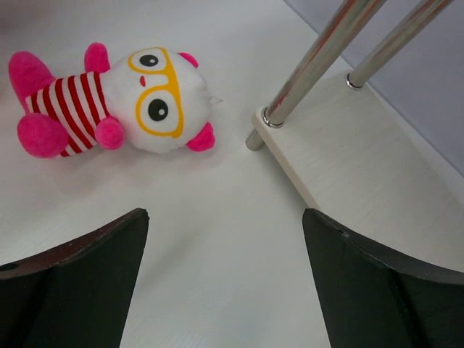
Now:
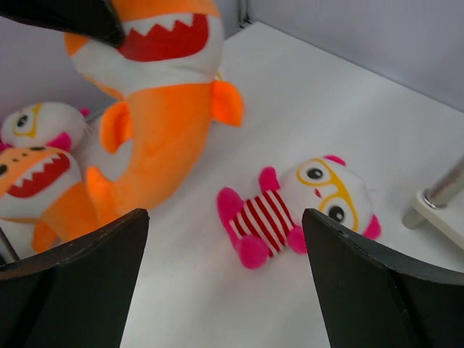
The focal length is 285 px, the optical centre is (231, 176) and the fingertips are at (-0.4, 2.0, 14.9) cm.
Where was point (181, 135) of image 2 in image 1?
out of view
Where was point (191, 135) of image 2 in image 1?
out of view
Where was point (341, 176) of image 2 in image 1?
[177, 69]
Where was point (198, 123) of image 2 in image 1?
out of view
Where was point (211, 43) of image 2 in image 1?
out of view
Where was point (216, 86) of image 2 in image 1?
out of view
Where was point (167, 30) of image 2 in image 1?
out of view
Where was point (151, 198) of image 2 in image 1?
out of view
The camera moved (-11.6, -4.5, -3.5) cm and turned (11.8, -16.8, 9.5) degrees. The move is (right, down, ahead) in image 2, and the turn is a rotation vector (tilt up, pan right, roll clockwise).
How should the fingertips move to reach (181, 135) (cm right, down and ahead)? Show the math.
Match in image 1: out of view, so can't triangulate
Depth by eye ≈ 21.9 cm
Right of the camera = (x - centre x) * depth / focal length = (181 - 231) * 21.9 / 285 = -3.8 cm
Down from the camera = (y - centre y) * depth / focal length = (135 - 176) * 21.9 / 285 = -3.2 cm
Offset = (right, down, depth) - fingertips = (-3.8, -3.2, 21.9) - (-0.4, 2.0, 14.9) = (-3.4, -5.2, 7.0) cm
Between the fingers? no
